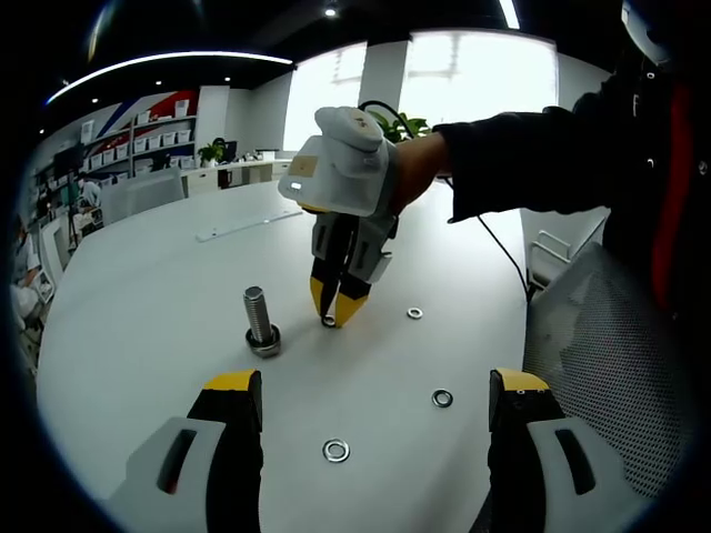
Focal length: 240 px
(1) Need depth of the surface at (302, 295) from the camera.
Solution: 286 millimetres from the camera.
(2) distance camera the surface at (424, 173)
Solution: Roughly 198 millimetres from the viewpoint.
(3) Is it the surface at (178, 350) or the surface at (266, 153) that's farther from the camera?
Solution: The surface at (266, 153) is further away.
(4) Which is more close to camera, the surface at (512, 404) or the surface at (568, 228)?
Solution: That would be the surface at (512, 404).
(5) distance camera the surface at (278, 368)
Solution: I'd estimate 186 millimetres.
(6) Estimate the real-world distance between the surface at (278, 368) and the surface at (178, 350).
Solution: Approximately 115 millimetres.
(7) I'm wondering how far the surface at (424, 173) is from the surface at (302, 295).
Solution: roughly 200 millimetres
